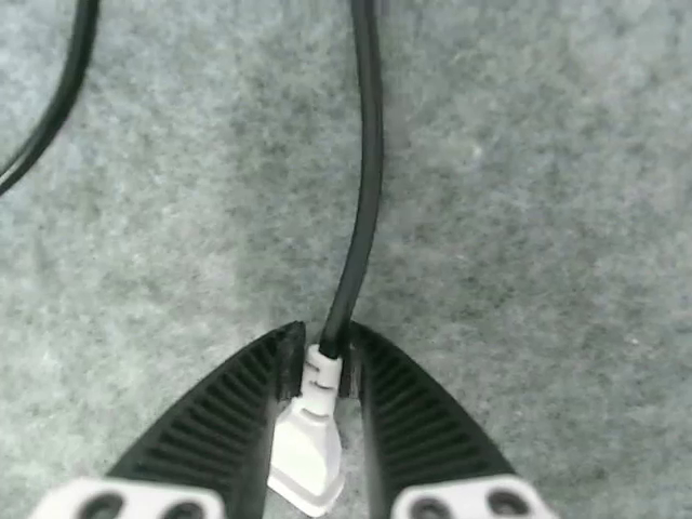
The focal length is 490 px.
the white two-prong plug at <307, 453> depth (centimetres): 12.0
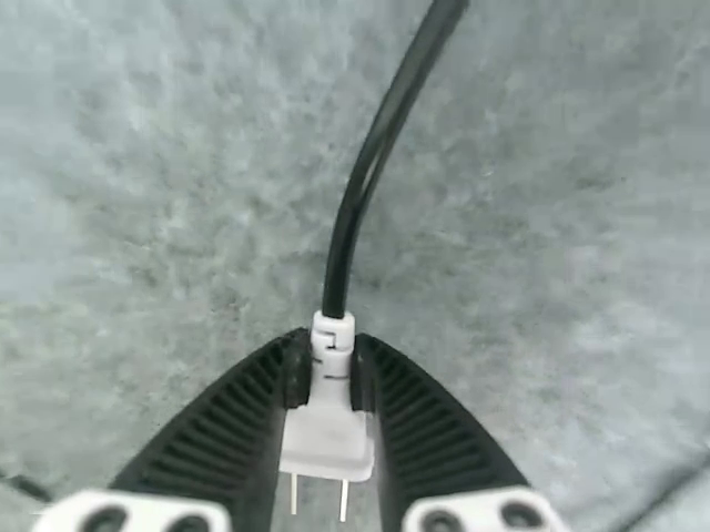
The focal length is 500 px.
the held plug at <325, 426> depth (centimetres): 12.4
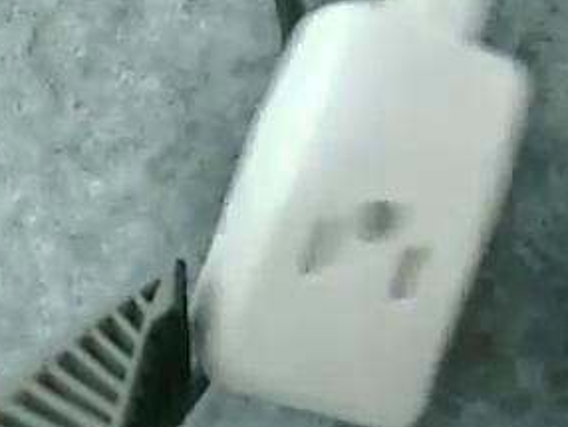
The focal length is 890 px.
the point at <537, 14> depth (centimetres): 12.5
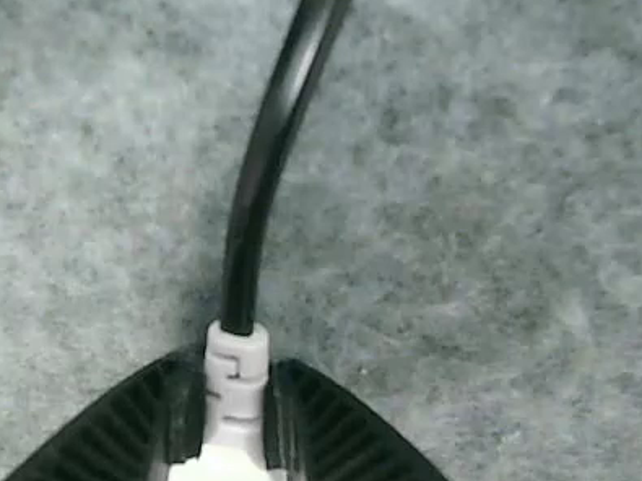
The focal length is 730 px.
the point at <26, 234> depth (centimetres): 11.0
